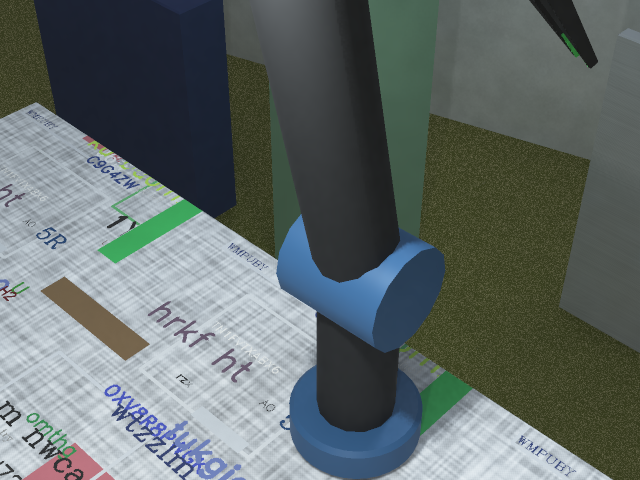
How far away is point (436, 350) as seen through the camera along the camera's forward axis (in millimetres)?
2221

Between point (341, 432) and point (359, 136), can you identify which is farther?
point (341, 432)

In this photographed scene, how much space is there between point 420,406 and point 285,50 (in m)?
0.398

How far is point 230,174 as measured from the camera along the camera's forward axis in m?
2.529

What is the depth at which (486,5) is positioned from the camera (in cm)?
264.4

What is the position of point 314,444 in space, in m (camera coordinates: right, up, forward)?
(-0.004, -0.167, 0.826)

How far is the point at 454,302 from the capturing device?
2.336 m

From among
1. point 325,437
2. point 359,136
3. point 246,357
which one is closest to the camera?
point 359,136

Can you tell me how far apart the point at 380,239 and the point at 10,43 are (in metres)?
2.818

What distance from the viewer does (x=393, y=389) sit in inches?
32.43

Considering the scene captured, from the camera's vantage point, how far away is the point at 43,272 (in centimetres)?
103.2

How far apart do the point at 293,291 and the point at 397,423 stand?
0.529ft

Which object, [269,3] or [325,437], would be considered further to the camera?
[325,437]

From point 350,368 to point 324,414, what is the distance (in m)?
0.075

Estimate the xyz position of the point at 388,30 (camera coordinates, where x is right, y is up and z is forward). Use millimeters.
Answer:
(130, 396, 1915)

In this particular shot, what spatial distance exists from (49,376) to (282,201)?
139.0 centimetres

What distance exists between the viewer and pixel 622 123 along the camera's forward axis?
76.90 inches

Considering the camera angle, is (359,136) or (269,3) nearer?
(269,3)

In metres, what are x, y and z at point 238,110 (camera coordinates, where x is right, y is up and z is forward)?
(-0.237, 0.377, 2.945)

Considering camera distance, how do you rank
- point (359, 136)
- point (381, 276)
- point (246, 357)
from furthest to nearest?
point (246, 357) → point (381, 276) → point (359, 136)

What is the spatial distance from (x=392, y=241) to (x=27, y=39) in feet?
9.228

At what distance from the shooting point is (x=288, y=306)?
0.995m

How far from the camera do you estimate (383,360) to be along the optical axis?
78.4 cm
